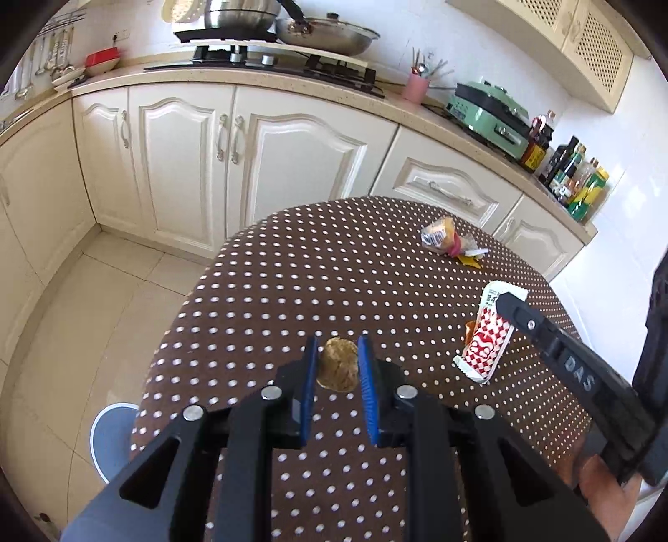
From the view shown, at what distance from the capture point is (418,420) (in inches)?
2.58

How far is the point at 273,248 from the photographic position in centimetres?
21.3

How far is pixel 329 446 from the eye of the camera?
4.94 inches

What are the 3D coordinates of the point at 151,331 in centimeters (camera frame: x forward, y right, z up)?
(75.1, -67.5, -19.3)

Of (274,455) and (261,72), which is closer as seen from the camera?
(274,455)

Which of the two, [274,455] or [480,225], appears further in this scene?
[480,225]

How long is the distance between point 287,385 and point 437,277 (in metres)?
0.209

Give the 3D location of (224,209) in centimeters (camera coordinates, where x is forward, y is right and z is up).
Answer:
(75.0, -35.7, 22.2)

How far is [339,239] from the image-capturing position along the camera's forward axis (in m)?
0.244

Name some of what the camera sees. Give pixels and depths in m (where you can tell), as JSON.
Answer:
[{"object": "dotted brown tabletop", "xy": [292, 292], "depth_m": 0.189}, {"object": "pink utensil cup", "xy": [415, 89], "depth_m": 0.714}, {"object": "red-and-white checked wrapper", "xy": [486, 341], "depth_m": 0.170}, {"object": "green cooker", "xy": [488, 119], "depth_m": 0.538}, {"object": "brown crumpled wad", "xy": [338, 368], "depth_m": 0.120}, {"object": "grey stool seat", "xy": [112, 434]}]

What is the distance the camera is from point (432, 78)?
0.738 metres

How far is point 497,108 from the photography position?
0.502 m

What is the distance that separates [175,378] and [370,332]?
138 mm

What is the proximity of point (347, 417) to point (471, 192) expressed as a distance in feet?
2.161

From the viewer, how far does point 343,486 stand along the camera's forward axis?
0.363ft

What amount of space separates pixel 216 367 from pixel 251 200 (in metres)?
0.671

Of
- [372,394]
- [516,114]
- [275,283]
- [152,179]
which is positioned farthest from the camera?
[152,179]

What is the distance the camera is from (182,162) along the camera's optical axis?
62.4 centimetres
